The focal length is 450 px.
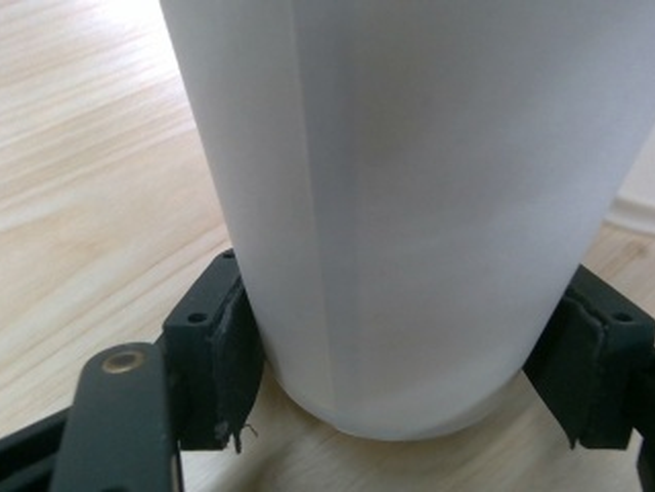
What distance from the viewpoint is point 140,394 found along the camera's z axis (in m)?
0.057

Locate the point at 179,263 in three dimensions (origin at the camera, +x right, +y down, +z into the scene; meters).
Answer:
(-0.041, 0.005, 0.124)

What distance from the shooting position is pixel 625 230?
126mm

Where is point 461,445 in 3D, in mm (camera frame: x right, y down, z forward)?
(30, 45, 98)

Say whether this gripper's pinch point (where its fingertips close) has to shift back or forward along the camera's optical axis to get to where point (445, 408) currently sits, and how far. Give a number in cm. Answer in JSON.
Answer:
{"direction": "back", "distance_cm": 4.0}

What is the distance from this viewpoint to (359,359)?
0.064 m

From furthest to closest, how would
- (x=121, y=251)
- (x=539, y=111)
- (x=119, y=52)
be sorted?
(x=119, y=52)
(x=121, y=251)
(x=539, y=111)

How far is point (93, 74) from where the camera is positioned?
0.540 feet

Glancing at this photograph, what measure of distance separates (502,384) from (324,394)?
3.1 centimetres

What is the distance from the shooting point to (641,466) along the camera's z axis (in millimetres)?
64

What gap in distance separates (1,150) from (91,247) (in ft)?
0.173

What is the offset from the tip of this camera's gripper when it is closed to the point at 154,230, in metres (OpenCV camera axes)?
(-0.064, -0.012, 0.017)

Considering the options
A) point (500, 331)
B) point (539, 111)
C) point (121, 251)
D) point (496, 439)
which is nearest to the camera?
point (539, 111)

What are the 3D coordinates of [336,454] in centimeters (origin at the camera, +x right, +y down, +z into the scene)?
(0.2, 4.6, 9.8)

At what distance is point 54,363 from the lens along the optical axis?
0.110m

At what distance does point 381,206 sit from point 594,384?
4.8 centimetres

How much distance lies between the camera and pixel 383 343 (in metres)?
0.061

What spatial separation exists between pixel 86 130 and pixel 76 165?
0.015m

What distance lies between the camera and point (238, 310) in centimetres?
7.6

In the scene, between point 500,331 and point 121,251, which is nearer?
point 500,331

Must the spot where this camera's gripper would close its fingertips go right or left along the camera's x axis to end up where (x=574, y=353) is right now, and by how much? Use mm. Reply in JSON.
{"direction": "right", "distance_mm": 26}

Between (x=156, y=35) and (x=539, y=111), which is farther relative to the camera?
(x=156, y=35)

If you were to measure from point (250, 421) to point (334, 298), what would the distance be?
0.193 ft

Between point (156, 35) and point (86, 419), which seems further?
point (156, 35)

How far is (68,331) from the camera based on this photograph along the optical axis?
11.4cm

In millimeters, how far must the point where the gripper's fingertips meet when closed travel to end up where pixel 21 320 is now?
93

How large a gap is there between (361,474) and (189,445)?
1.65 inches
